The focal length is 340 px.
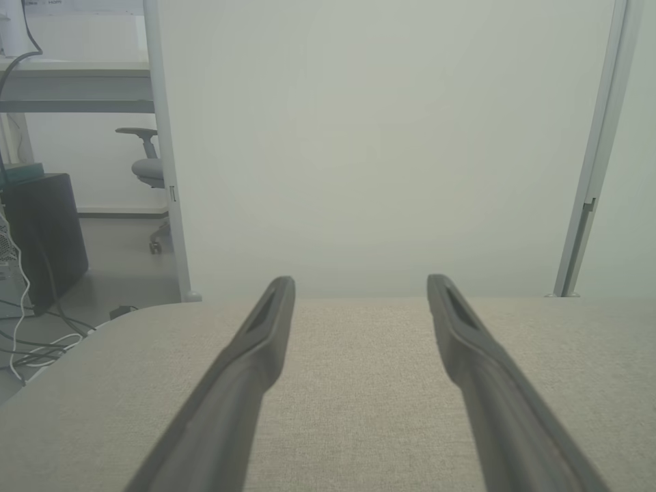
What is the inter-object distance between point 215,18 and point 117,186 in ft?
8.851

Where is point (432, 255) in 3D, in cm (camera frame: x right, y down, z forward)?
(26.5, 2.3, 83.1)

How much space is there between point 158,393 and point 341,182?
0.574m

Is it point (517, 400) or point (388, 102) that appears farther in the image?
point (388, 102)

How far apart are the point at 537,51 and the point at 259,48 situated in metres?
0.604

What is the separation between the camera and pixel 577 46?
2.286 ft

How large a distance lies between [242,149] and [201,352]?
0.507 metres

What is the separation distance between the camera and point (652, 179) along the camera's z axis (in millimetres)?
758

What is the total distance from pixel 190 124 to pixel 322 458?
28.60 inches

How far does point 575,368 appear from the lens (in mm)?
335

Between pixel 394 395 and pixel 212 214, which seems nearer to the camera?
pixel 394 395

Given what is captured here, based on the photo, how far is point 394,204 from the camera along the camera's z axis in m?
0.801

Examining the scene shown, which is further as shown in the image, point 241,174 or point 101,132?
point 101,132

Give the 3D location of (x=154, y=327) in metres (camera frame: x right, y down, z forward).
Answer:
(-0.228, 0.108, 0.463)

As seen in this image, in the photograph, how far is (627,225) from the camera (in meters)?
0.794

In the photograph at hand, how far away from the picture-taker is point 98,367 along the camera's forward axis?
0.383m

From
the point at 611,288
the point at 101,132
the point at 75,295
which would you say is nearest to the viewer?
the point at 611,288

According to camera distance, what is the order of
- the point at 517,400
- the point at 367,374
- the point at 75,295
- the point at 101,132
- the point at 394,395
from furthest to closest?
the point at 101,132 → the point at 75,295 → the point at 367,374 → the point at 394,395 → the point at 517,400

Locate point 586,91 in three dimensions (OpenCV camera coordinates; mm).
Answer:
(602, -365, 721)

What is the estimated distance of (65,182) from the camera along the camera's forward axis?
60.96 inches

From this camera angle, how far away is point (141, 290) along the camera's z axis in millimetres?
1654

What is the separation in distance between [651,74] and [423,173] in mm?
592

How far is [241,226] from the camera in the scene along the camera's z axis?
0.824 metres
